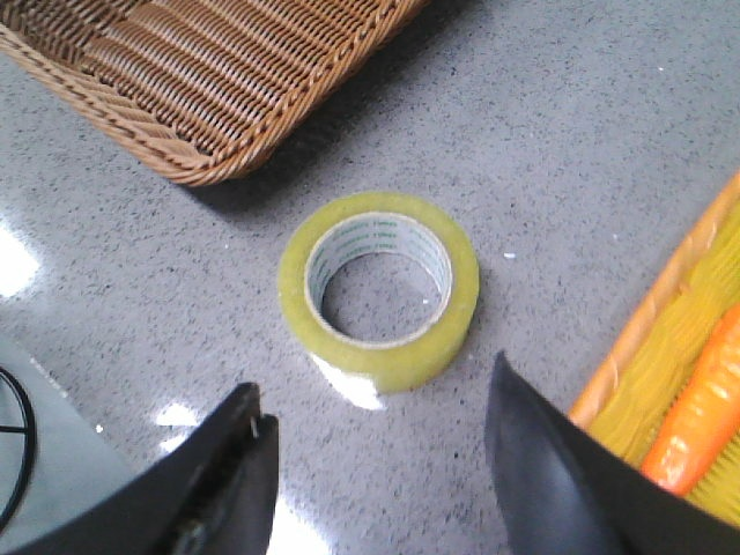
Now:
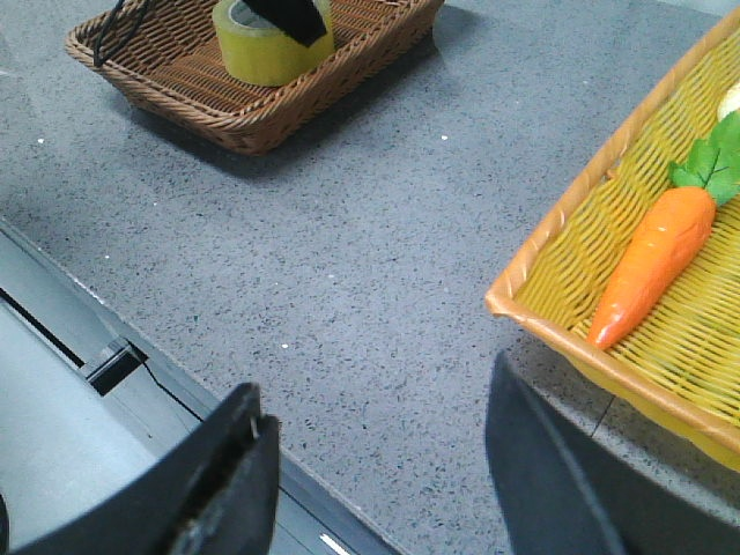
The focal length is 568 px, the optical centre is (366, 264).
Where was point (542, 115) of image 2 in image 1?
[600, 124]
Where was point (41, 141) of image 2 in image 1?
out of view
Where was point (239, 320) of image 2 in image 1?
hidden
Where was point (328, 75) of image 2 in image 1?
[326, 92]
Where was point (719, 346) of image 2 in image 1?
out of view
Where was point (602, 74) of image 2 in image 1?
[685, 56]
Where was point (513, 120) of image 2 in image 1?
[562, 132]
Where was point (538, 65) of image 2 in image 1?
[602, 35]
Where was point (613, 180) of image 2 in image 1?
[685, 300]
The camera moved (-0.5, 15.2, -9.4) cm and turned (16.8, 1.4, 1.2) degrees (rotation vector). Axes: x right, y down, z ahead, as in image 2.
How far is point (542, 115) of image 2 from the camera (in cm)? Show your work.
In image 1: (600, 124)
Lens distortion: small
Corrected for the turn = (600, 124) rotated by (-16.8, -1.4, -1.2) degrees = (576, 289)
Disparity in y = 289 - 115 = 174 px
Pixels from centre = 289 - 264 = 25 px
Depth = (focal length * move down - pixels from centre * move ahead) / disparity = (568 * 15.2 - 25 * (-9.4)) / 174 = (8633.6 - (-235)) / 174 = 8868.6 / 174 = 51.0 cm
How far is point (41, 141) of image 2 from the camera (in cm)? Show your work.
In image 1: out of view, so can't triangulate
Estimated depth: about 52.6 cm
